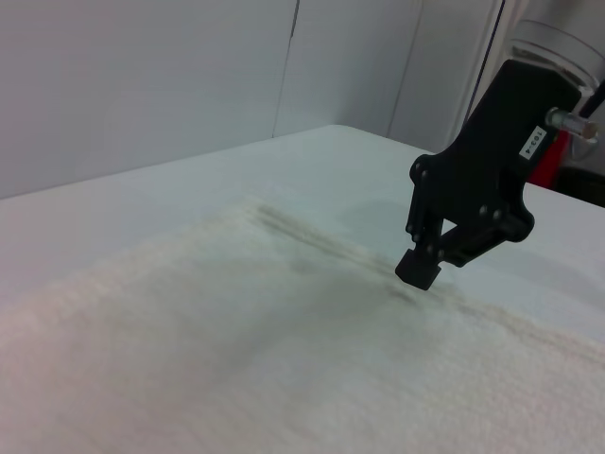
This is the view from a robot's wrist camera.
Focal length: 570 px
[INFO] the table at (143, 198) depth from viewpoint: 45.5 cm
[INFO] larger camera distance the towel at (188, 359) or pixel (442, 339): pixel (442, 339)
[INFO] pixel (265, 270) distance from lens: 38.0 cm
[INFO] pixel (600, 173) z-depth: 298.0 cm
[INFO] depth to pixel (532, 238): 54.4 cm
[INFO] dist the table at (143, 198) to the towel at (188, 359): 20.7 cm
[INFO] far object pixel (332, 301) vs pixel (380, 167): pixel (380, 167)
